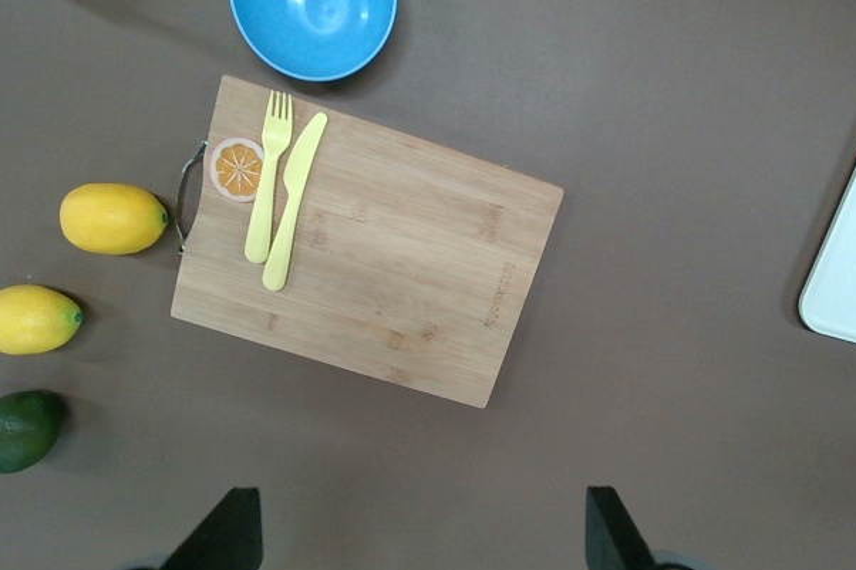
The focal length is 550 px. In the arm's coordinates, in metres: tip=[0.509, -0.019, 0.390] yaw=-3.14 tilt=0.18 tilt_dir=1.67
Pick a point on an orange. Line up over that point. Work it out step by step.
Orange: pixel (235, 162)
Spot straight below the gripper: (441, 251)
Error right in the image ≈ -0.186 m
Error up in the image ≈ 0.087 m
Image right, in the arm's axes = (cos(yaw), sin(yaw)) = (cos(-3.14), sin(-3.14)) = (-1.000, -0.002)
Image up, in the arm's axes = (-sin(yaw), cos(yaw)) = (0.002, -1.000)
Move = error right * image right + error up * image up = -0.186 * (-1.000, -0.002) + 0.087 * (0.002, -1.000) = (0.186, -0.087) m
New position = tip + move = (0.509, -0.019) + (0.186, -0.087) = (0.695, -0.106) m
Distance to move = sqrt(0.186^2 + (-0.087)^2) = 0.205 m
Lined up before the move (within 0.02 m)? 0.205 >= 0.02, so no
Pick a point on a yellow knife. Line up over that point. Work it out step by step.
Yellow knife: pixel (299, 167)
Spot straight below the gripper: (441, 251)
Error right in the image ≈ -0.128 m
Error up in the image ≈ 0.081 m
Image right, in the arm's axes = (cos(yaw), sin(yaw)) = (cos(-3.14), sin(-3.14)) = (-1.000, -0.002)
Image up, in the arm's axes = (-sin(yaw), cos(yaw)) = (0.002, -1.000)
Move = error right * image right + error up * image up = -0.128 * (-1.000, -0.002) + 0.081 * (0.002, -1.000) = (0.128, -0.081) m
New position = tip + move = (0.509, -0.019) + (0.128, -0.081) = (0.637, -0.100) m
Distance to move = sqrt(0.128^2 + (-0.081)^2) = 0.151 m
Lined up before the move (within 0.02 m)? 0.151 >= 0.02, so no
